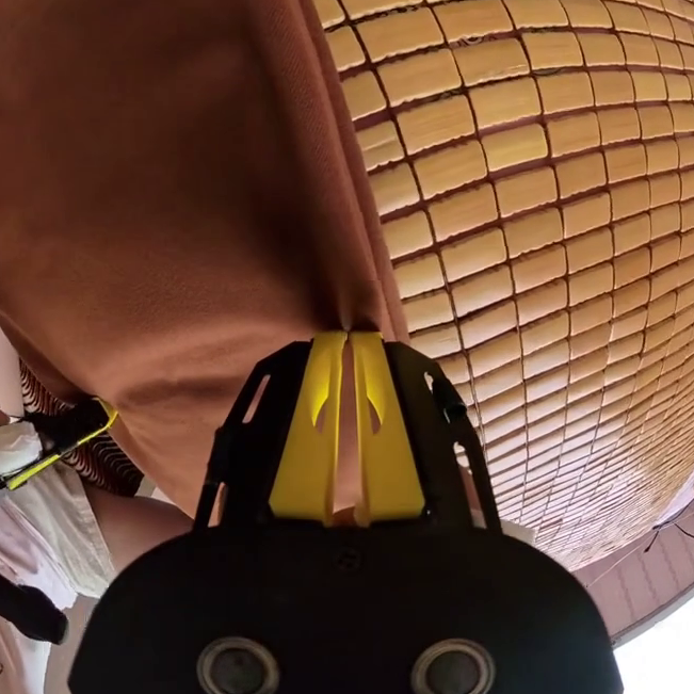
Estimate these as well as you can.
What distance is there between the surface at [518, 470] and the surface at [567, 494]? [cm]
=> 17.1cm
In this image, which is closer: the surface at [578, 360] or the surface at [578, 197]?
=> The surface at [578, 197]
Quick one: depth of the surface at [465, 383]? [cm]
=> 22.1cm
delta depth the surface at [567, 494] vs the surface at [221, 550]? [cm]
=> 29.9cm
